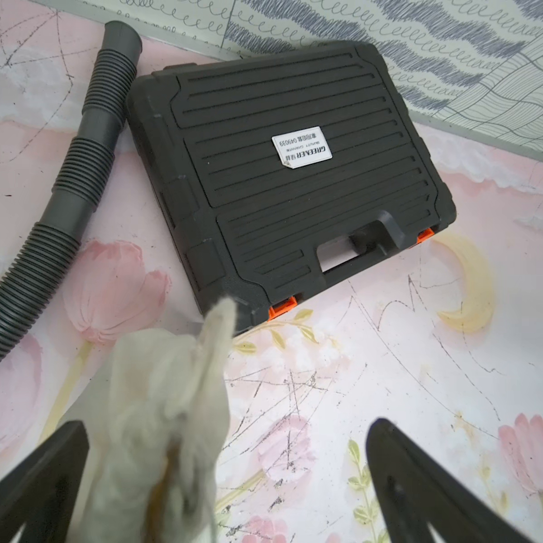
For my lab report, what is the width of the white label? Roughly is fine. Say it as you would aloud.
Four centimetres

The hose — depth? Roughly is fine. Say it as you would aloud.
Twenty-nine centimetres

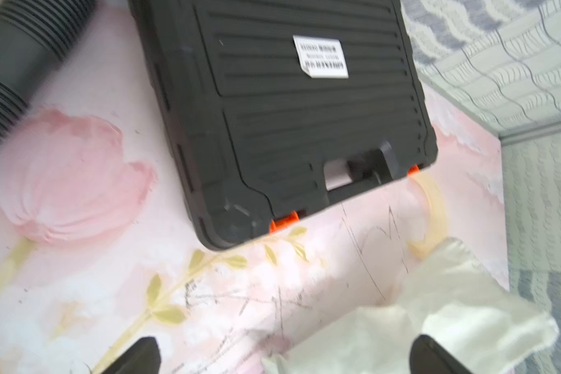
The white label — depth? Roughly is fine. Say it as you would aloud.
Thirty centimetres

